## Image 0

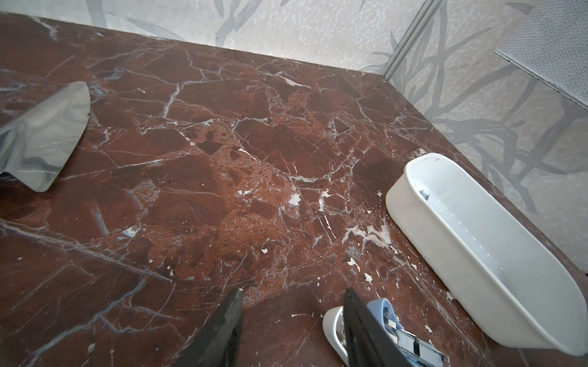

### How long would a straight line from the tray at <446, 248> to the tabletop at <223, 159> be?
~298 millimeters.

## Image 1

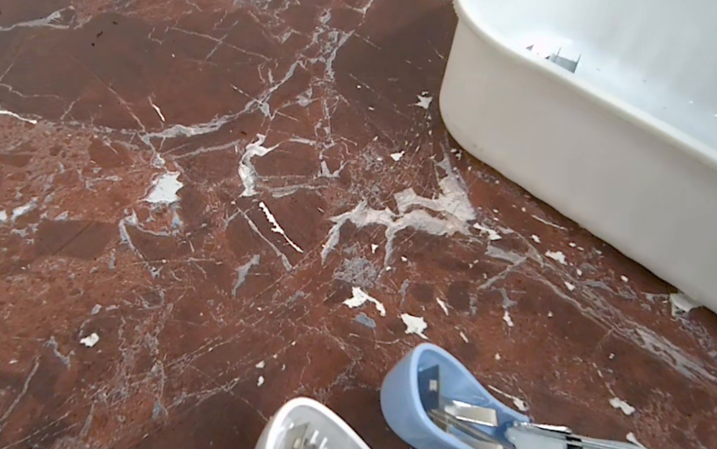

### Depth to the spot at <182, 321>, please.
~203 millimeters.

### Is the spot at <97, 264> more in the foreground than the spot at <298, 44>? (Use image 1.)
Yep.

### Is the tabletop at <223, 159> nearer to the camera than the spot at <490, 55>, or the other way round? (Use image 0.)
The tabletop at <223, 159>.

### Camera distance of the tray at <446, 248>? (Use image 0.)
~252 millimeters.

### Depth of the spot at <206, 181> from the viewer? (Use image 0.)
~242 millimeters.

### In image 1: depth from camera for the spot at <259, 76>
~310 millimeters.

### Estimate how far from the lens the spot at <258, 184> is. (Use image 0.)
~267 millimeters.

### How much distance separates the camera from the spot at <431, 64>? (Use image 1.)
~350 millimeters.

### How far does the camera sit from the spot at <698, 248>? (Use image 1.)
~245 millimeters.

